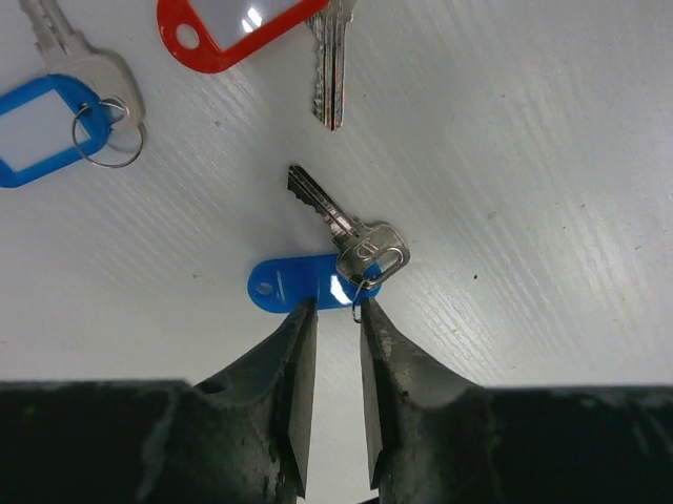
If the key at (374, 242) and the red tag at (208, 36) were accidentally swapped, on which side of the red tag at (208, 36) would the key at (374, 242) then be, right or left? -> left
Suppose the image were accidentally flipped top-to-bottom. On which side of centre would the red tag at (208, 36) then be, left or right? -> left
